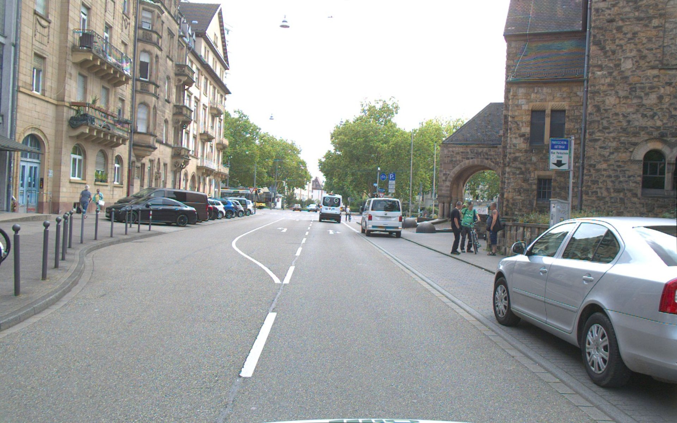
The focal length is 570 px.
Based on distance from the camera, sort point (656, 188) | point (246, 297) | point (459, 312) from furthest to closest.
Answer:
point (656, 188)
point (246, 297)
point (459, 312)

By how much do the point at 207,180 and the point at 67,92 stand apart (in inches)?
1556

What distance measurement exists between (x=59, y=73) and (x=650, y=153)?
28692mm

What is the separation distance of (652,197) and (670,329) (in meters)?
18.7

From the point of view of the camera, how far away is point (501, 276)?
785 cm

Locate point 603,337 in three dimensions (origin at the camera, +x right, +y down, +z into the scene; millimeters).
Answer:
(2304, 1095, 5052)

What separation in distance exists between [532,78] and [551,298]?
20383 mm

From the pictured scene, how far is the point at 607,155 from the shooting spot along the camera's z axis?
21.3 m

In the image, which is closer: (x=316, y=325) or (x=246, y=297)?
(x=316, y=325)

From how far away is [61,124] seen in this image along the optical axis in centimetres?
2915

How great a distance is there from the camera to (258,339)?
253 inches

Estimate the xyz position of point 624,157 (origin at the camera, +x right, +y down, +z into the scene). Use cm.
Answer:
(1043, -181, 2113)

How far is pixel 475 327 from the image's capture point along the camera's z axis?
737cm

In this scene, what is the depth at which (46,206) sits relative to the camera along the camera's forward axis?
28428mm

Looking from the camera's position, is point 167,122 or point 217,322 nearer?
point 217,322

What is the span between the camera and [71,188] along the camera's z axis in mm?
30154

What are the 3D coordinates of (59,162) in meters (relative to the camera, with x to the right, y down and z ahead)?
(-14.41, -2.21, 28.79)

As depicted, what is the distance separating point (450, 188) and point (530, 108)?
24534 millimetres

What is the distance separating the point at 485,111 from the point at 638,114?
2989 centimetres

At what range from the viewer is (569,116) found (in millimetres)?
24036

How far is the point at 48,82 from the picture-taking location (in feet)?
92.0

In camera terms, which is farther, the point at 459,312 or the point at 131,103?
the point at 131,103

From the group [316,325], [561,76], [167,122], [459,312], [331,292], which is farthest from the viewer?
[167,122]
